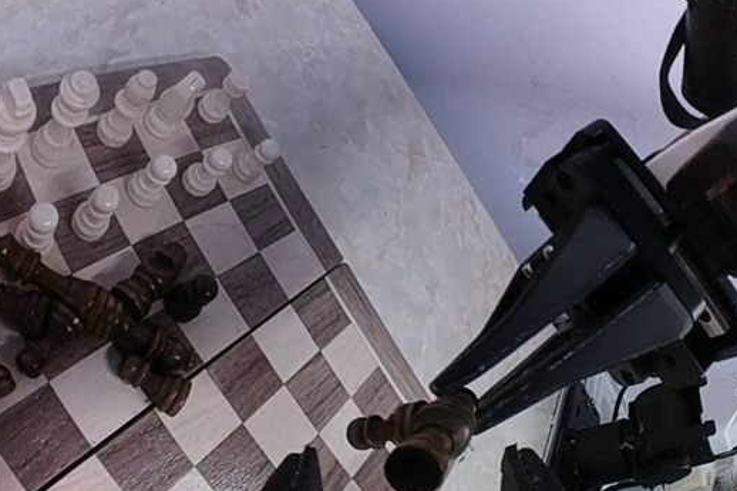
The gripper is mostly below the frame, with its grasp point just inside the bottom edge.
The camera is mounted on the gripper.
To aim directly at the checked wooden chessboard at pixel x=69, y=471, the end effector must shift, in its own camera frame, down.
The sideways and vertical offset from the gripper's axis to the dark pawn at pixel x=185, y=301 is 8.7 cm left and 2.1 cm down.
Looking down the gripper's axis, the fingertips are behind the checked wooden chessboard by 1.9 cm.
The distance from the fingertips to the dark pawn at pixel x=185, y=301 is 12.7 cm.
